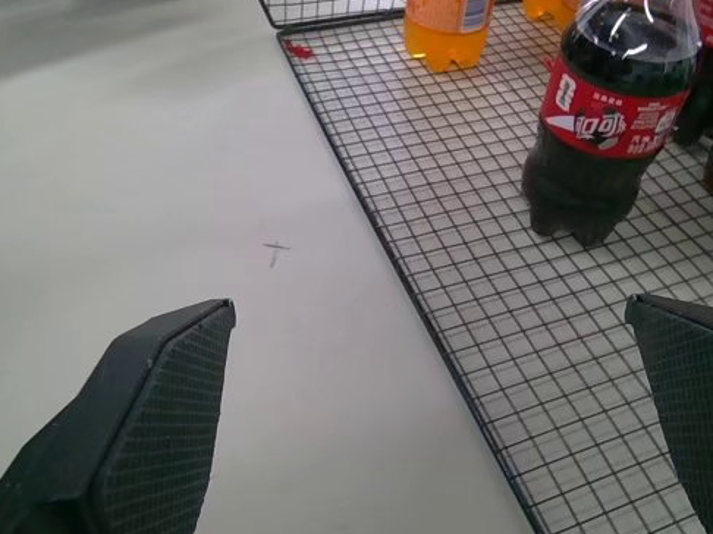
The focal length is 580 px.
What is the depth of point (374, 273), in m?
0.296
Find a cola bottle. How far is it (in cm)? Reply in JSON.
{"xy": [622, 77], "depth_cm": 24.0}
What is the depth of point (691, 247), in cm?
31.9
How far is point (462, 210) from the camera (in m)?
0.330
